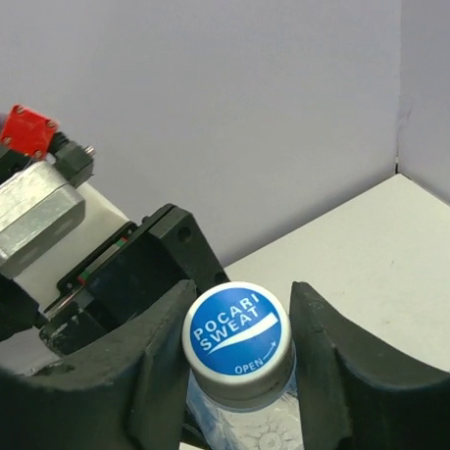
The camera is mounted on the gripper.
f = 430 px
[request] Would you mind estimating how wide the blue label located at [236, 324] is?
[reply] about 0.023 m
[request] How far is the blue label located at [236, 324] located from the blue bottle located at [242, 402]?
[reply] about 0.021 m
